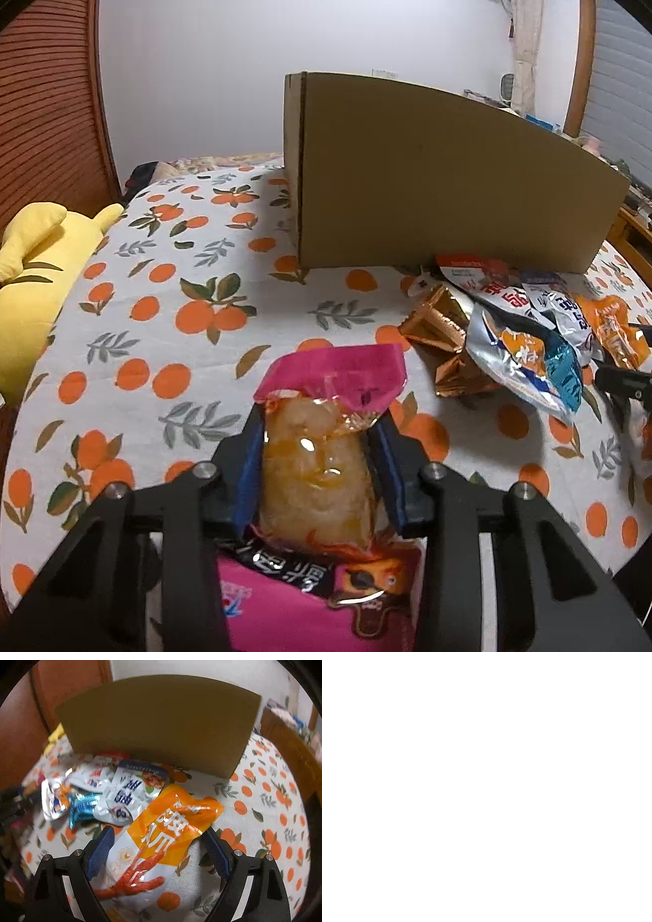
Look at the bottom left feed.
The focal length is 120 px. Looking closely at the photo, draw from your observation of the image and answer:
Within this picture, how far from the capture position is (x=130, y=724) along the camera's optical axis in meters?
0.135

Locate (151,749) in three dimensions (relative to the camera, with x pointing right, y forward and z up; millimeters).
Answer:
(-8, 162, 60)

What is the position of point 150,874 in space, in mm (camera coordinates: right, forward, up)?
(-6, 87, -66)

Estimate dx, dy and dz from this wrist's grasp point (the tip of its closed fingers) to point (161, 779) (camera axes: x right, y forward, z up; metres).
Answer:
(0.003, 0.017, 0.053)

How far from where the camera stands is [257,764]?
0.176 metres

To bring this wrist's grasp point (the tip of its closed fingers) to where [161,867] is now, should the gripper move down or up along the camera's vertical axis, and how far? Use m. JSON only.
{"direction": "down", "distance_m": 0.025}

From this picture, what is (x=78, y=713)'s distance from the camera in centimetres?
13.0

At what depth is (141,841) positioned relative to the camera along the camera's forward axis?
0.335 feet

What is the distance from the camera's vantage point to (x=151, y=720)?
0.123 m

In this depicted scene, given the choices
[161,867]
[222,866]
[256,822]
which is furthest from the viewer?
[256,822]

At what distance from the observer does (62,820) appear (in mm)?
130

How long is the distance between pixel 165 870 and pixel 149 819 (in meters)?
0.049

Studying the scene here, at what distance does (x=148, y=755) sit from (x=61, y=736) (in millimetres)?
630

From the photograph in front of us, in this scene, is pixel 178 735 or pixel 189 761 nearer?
pixel 178 735

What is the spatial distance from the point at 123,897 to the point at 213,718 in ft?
0.610

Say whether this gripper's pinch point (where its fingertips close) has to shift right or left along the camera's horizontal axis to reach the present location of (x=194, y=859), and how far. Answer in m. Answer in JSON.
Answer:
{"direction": "right", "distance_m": 0.034}

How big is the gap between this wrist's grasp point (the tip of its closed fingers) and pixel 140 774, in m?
0.067

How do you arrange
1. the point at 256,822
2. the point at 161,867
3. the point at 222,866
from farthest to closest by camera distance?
the point at 256,822, the point at 161,867, the point at 222,866

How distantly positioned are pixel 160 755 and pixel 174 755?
0.020 metres

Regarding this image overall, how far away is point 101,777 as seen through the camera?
147 millimetres

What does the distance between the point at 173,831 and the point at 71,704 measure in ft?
0.726

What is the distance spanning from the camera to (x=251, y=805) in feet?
0.428

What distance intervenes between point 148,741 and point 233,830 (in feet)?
0.487

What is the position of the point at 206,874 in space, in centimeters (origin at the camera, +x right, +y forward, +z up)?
(4.6, 9.2, -7.6)

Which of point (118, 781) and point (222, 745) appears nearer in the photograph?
point (222, 745)

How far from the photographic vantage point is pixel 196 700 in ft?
0.287
